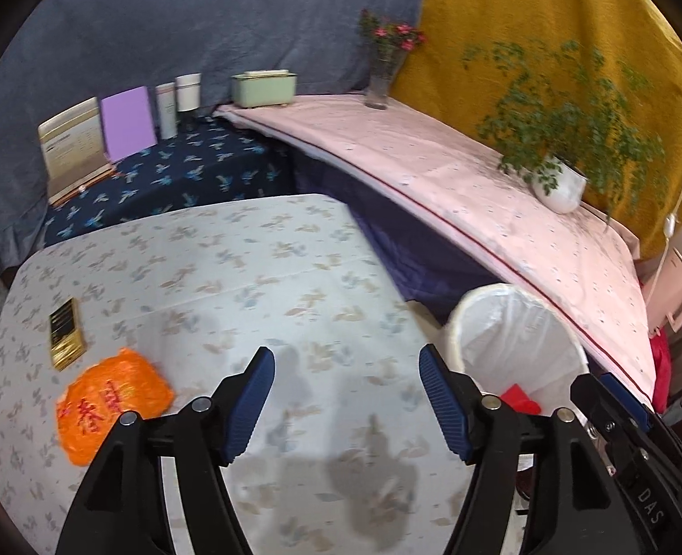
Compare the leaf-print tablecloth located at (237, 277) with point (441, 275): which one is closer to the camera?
leaf-print tablecloth located at (237, 277)
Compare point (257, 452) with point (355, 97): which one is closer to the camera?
point (257, 452)
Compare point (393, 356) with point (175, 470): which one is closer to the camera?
point (175, 470)
